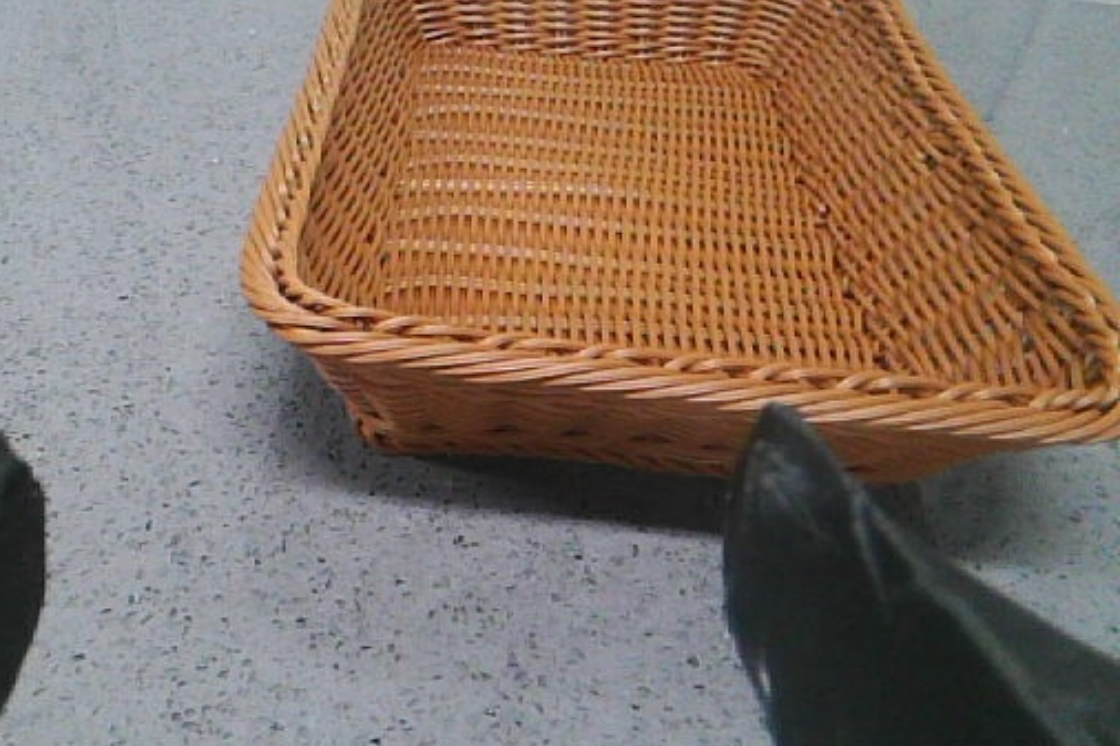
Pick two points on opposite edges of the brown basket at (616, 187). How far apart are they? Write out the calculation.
Real size ~ 24.2 cm
Edge pixels: (273, 170), (1057, 225)
Size in the image = sqrt((1057 - 273)**2 + (225 - 170)**2) = 786 px
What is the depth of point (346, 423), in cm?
33.7
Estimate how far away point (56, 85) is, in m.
0.503
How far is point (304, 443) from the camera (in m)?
0.329
